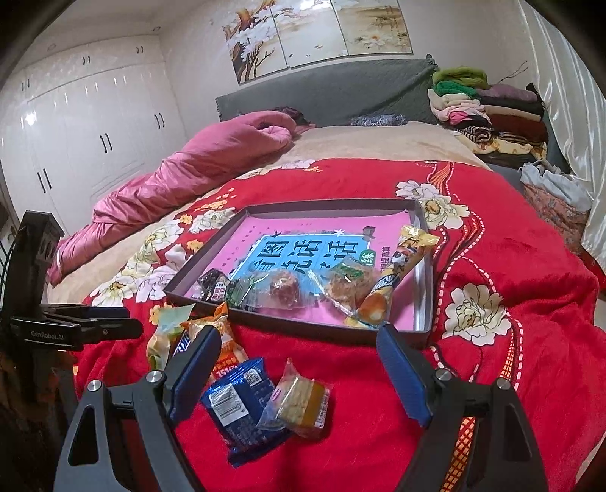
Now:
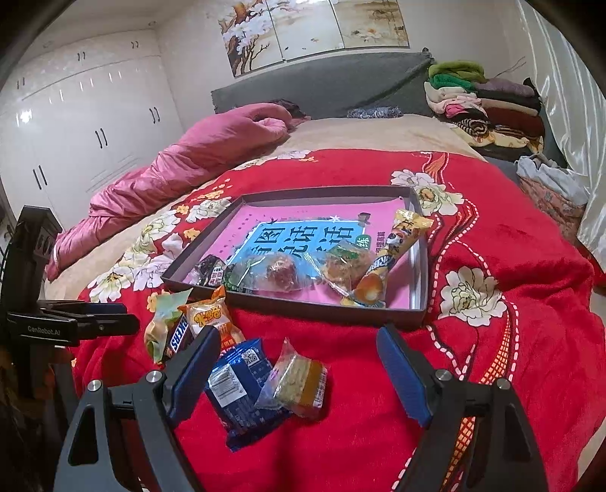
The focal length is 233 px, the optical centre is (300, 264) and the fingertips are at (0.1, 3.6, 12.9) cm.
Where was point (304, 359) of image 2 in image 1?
[307, 381]
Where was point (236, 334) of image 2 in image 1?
[239, 352]
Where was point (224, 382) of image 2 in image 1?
[226, 402]
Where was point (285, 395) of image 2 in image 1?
[287, 417]
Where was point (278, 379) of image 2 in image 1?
[281, 400]
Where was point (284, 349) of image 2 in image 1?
[287, 370]
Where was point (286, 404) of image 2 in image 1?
[288, 425]
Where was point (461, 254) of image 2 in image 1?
[466, 271]
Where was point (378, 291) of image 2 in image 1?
[382, 311]
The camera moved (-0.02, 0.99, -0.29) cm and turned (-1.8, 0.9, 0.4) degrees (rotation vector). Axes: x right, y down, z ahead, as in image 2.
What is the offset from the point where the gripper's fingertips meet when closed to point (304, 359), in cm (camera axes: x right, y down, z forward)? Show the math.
In image 1: (307, 381)
Lens distortion: too large to triangulate
Estimated depth ≈ 14.8 cm
Right of the camera ≈ 0.3 cm
Down from the camera ≈ 6.4 cm
Offset = (right, down, depth) - fingertips = (0.3, 6.4, 14.8) - (0.1, 3.6, 12.9) = (0.2, 2.8, 1.9) cm
Would closing now pinch that exact spot? no
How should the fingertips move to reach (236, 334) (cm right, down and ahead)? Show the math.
In image 1: (239, 352)
Lens distortion: too large to triangulate
Estimated depth ≈ 19.1 cm
Right of the camera ≈ -5.6 cm
Down from the camera ≈ 6.1 cm
Offset = (right, down, depth) - fingertips = (-5.6, 6.1, 19.1) - (0.1, 3.6, 12.9) = (-5.7, 2.5, 6.2) cm
Would closing now pinch that exact spot? no
